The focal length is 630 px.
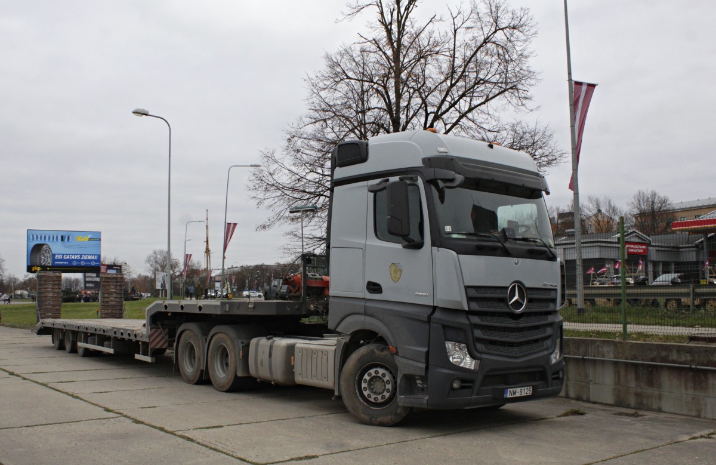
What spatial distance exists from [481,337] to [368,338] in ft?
5.06

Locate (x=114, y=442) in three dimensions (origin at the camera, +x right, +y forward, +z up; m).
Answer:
(-2.42, 6.22, -2.09)

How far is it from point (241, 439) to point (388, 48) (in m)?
18.5

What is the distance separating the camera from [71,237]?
1554 inches

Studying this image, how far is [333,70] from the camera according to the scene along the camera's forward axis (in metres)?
22.8

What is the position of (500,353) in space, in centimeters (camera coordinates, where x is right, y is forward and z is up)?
(156, 683, -132)

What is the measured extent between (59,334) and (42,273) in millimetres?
13496

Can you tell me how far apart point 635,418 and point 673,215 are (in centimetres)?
6737

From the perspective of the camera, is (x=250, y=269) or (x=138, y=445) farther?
(x=250, y=269)

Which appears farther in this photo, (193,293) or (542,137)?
(193,293)

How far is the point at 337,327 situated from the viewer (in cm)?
783

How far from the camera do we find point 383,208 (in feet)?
24.3

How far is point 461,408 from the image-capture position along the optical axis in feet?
21.9

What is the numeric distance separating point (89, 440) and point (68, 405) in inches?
90.5

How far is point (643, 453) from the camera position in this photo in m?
6.16

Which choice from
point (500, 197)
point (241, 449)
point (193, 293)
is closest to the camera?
point (241, 449)

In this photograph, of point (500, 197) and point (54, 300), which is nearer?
point (500, 197)

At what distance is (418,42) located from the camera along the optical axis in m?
22.1

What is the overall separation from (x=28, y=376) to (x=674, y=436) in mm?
10167

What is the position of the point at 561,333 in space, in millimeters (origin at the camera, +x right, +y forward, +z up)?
(2528, 7762, -1251)

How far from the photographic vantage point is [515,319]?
22.9ft

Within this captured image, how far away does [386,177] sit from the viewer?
7.55 metres

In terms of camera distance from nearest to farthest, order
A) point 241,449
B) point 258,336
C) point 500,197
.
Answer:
point 241,449
point 500,197
point 258,336
